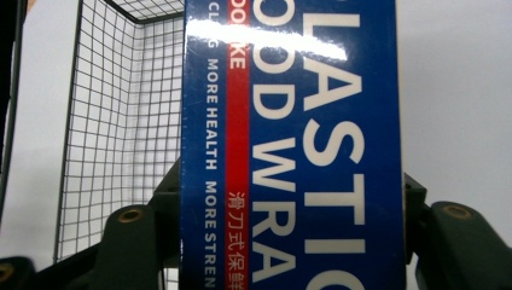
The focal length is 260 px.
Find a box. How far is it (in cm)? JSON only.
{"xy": [290, 150], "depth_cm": 5.6}
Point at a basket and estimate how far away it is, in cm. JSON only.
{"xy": [114, 121], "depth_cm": 30.1}
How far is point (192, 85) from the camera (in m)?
0.06
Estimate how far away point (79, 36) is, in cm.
22.5
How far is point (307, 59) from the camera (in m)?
0.06
